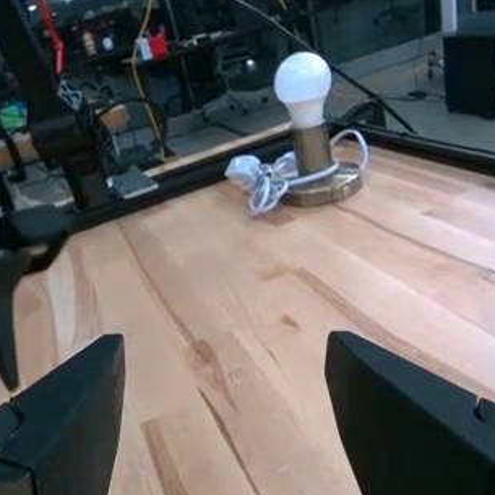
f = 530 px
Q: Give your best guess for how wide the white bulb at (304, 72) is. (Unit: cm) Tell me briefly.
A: The physical width of the white bulb at (304, 72) comes out to 5.8 cm.
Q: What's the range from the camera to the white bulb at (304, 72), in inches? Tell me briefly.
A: The white bulb at (304, 72) sits 22.5 in from the camera.
